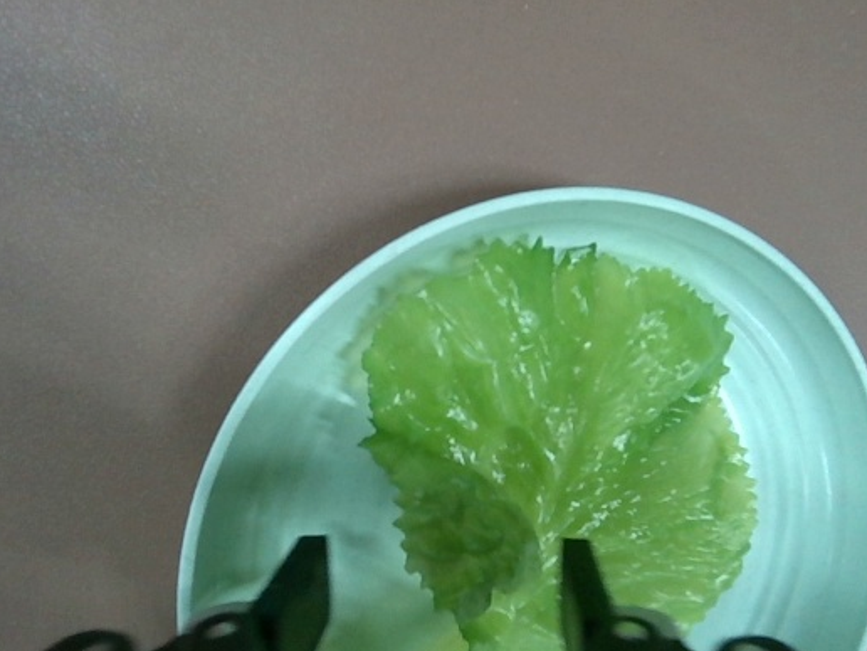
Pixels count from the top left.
In a left-to-right mirrored copy of this picture, which half holds the part of the plate at x=269, y=441: right or left?
A) right B) left

A

Which way should the camera pan to bring the plate at x=269, y=441 to the middle of the frame: right or left?
A) left B) right

A

